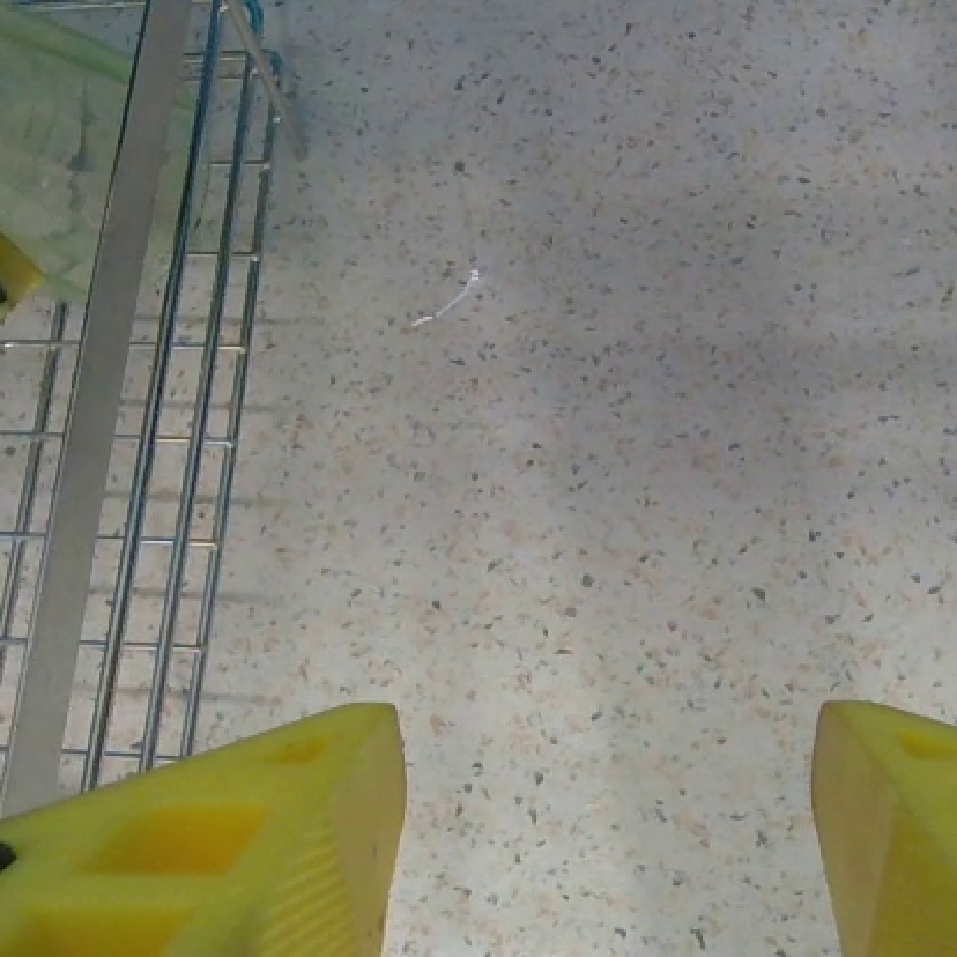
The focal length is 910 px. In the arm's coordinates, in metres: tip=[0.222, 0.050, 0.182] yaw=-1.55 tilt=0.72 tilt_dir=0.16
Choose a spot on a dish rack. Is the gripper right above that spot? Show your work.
Dish rack: at (17, 493)
Going straight down, the gripper lands at: (683, 682)
Gap right in the picture ~ -0.221 m
Gap up in the picture ~ 0.062 m
Picture right, in the arm's axes = (cos(yaw), sin(yaw)) = (cos(-1.55), sin(-1.55)) = (0.021, -1.000)
Picture up, in the arm's axes = (-sin(yaw), cos(yaw)) = (1.000, 0.021)
Move = gap right * picture right + gap up * picture up = -0.221 * (0.021, -1.000) + 0.062 * (1.000, 0.021) = (0.057, 0.222) m
New position = tip + move = (0.222, 0.050) + (0.057, 0.222) = (0.279, 0.272) m
Length of the move = sqrt(0.057**2 + 0.222**2) = 0.229 m
Lined up (within 0.02 m)? 0.229 >= 0.02, so no
